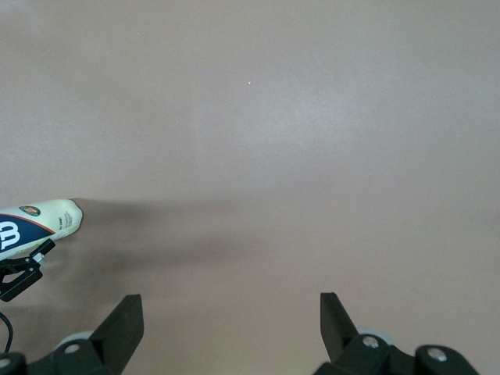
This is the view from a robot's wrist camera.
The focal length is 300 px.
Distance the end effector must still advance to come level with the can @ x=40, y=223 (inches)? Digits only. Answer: 12.1
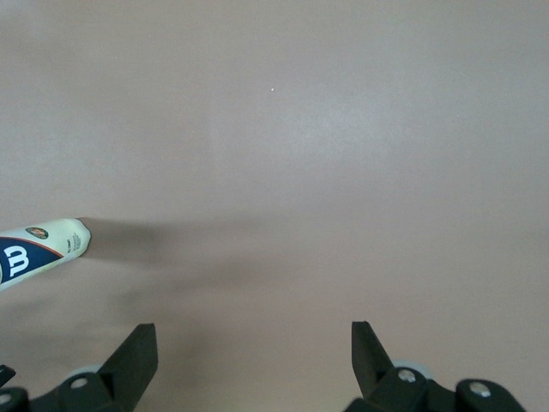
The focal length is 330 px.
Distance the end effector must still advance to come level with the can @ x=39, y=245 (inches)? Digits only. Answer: 11.8
